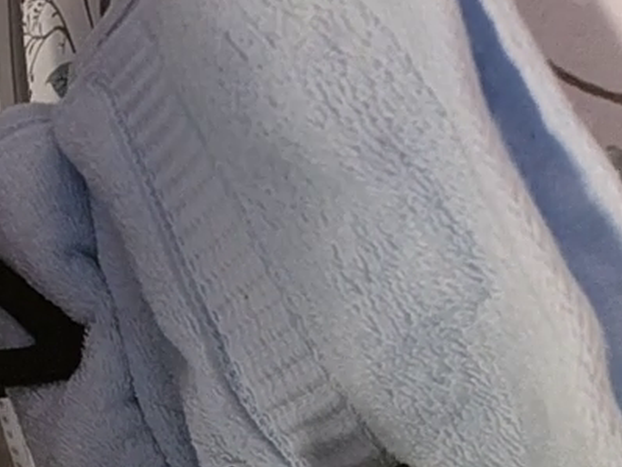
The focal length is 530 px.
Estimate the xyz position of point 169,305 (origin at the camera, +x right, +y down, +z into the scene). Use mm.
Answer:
(-32, 16, 118)

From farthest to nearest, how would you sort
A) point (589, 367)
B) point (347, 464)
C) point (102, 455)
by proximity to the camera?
point (102, 455) > point (347, 464) > point (589, 367)

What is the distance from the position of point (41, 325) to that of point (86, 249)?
26mm

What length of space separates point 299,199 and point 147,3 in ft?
0.206

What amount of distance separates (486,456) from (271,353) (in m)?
0.046

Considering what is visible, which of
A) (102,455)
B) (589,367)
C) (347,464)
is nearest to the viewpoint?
(589,367)

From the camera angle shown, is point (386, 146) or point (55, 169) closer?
point (386, 146)

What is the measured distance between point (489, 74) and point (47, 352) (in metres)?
0.128

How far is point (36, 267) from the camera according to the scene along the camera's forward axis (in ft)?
0.452

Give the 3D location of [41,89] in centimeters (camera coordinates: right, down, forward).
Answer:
(-11.3, -5.9, 19.8)

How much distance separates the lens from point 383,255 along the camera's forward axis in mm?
85

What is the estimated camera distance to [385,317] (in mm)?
85

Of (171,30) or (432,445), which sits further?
(171,30)

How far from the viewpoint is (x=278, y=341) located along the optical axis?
0.330 feet

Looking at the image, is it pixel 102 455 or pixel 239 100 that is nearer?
pixel 239 100

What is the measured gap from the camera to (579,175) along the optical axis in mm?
69

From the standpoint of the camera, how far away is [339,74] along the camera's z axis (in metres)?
0.086

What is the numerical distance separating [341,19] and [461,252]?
43 millimetres

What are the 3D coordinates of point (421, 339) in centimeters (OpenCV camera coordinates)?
(1.7, 1.7, 8.1)

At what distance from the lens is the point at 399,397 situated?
0.084m

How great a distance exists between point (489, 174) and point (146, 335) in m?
0.096

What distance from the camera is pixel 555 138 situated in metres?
0.071

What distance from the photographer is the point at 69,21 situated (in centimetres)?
17.7
